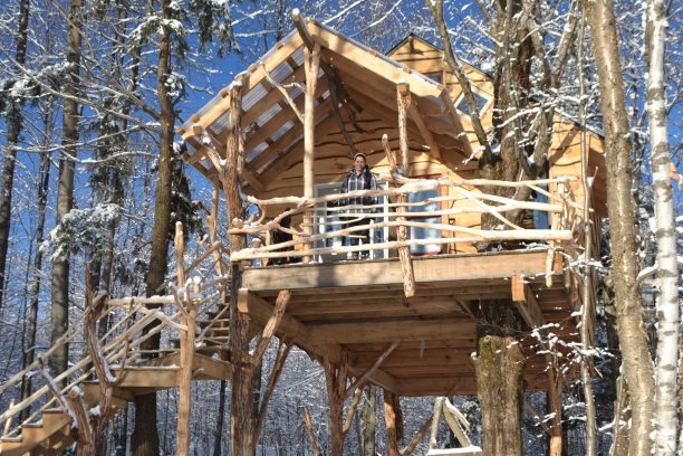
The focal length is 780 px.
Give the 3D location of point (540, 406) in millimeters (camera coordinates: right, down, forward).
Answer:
(8483, 7585, 32786)

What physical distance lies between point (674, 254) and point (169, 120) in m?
11.1

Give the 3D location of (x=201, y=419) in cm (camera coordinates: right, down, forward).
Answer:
(-847, 1159, 4673)

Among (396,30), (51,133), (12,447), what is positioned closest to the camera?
(12,447)

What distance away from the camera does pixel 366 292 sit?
38.5 feet

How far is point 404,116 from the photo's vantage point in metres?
12.2

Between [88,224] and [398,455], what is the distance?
1029cm

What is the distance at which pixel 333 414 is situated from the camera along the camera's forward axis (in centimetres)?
1627

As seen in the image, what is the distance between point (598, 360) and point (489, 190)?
37.5ft

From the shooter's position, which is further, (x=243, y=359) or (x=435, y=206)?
(x=435, y=206)

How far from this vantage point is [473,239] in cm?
1054

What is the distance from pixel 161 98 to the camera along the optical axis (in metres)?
15.2

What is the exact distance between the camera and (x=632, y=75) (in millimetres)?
13466

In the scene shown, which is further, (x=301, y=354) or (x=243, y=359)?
(x=301, y=354)

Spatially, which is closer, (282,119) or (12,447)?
(12,447)

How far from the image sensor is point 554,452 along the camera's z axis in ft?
58.6

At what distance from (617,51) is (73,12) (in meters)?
12.7

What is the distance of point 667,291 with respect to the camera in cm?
615

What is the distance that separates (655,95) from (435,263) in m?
4.87

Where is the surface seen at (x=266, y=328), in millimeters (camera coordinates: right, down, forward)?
(-1165, 1549, 11999)

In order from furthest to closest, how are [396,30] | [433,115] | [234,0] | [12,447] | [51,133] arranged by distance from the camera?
[396,30], [51,133], [234,0], [433,115], [12,447]

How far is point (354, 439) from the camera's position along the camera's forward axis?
156 ft

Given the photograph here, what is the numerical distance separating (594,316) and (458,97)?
24.0 ft
